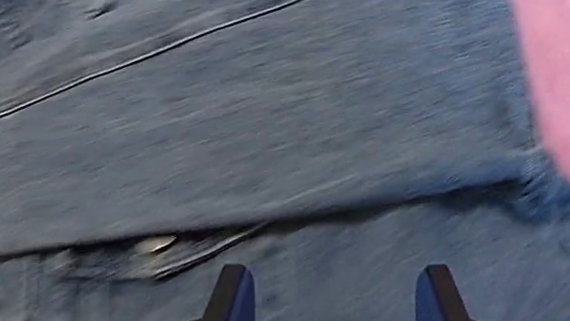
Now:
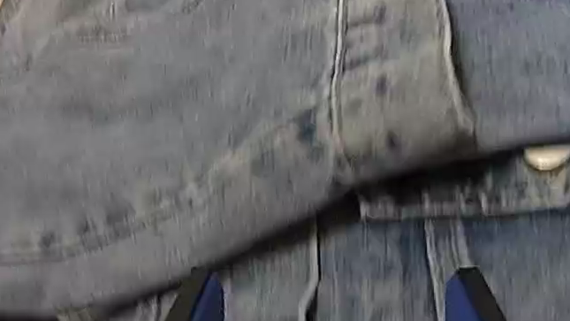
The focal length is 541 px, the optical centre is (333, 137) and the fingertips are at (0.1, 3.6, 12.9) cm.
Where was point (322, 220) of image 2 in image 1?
[29, 272]
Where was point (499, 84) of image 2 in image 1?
[136, 198]
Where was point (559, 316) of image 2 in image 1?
out of view
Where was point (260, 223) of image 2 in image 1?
out of view
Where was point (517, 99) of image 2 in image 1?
[140, 208]
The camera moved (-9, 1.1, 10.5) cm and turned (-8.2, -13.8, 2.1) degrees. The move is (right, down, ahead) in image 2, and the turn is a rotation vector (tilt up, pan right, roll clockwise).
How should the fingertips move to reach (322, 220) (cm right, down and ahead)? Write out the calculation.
Match in image 1: (29, 272)
Lens distortion: too large to triangulate
Depth by eye ≈ 19.0 cm
Right of the camera = (x − centre x) × depth ÷ focal length = (322 − 333) × 19.0 ÷ 541 = -0.4 cm
Down from the camera = (y − centre y) × depth ÷ focal length = (220 − 137) × 19.0 ÷ 541 = 2.9 cm
From the fingertips = (right, down, depth) − fingertips = (-0.4, 2.9, 19.0) − (0.1, 3.6, 12.9) = (-0.5, -0.7, 6.1) cm
Is that point where the fingertips would close? no
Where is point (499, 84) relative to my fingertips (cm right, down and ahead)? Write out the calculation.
Match in image 1: (136, 198)
Lens distortion: too large to triangulate
Depth by eye ≈ 17.2 cm
Right of the camera ≈ 5.5 cm
Down from the camera ≈ -1.8 cm
From the fingertips = (right, down, depth) − fingertips = (5.5, -1.8, 17.2) − (0.1, 3.6, 12.9) = (5.4, -5.4, 4.3) cm
Is that point where the fingertips would close? no
